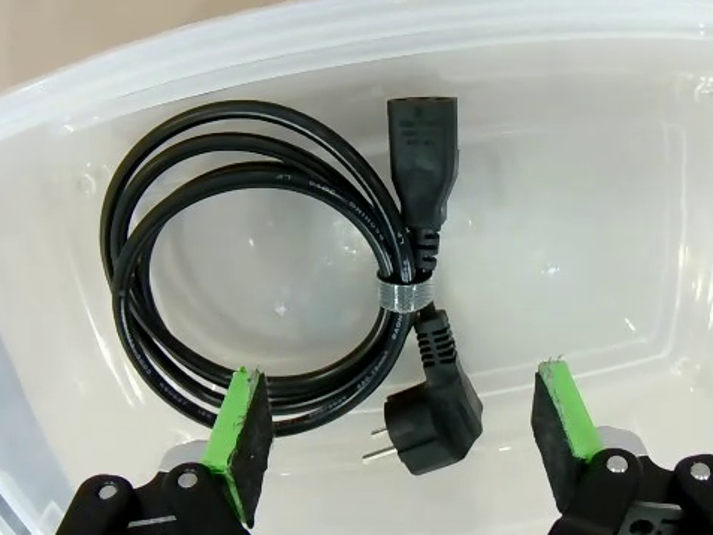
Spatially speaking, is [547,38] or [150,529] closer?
[150,529]

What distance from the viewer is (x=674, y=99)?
0.184 meters

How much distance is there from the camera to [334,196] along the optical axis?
184 millimetres

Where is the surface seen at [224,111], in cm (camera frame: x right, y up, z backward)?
(-4.6, 5.3, -17.7)

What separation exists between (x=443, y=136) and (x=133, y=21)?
134 millimetres

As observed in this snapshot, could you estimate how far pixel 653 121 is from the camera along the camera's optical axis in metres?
0.190

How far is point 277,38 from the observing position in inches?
3.46

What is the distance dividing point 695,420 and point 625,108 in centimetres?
15.2

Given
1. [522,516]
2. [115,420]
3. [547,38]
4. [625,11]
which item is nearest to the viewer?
[625,11]

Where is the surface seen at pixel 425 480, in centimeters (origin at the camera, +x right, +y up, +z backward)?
(3.7, -12.0, -28.8)

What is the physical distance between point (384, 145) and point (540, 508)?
243 mm

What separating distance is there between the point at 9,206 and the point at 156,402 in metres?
0.117

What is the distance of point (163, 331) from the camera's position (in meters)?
0.210

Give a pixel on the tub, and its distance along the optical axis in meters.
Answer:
(703,177), 0.198 meters

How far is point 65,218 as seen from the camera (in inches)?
8.11

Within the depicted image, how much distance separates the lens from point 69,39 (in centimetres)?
19.5

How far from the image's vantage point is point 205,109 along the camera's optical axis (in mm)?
178

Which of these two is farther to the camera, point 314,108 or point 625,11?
point 314,108
